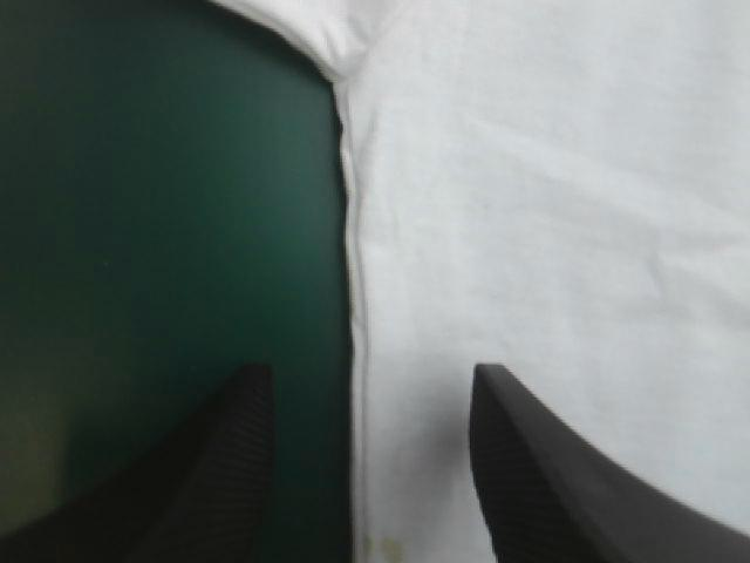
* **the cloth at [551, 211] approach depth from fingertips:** 2.6cm
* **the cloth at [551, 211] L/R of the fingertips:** right
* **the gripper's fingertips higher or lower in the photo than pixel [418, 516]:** higher
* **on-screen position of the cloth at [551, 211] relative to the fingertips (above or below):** above
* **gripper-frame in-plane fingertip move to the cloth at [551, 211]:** right: 4.0cm; up: 3.4cm
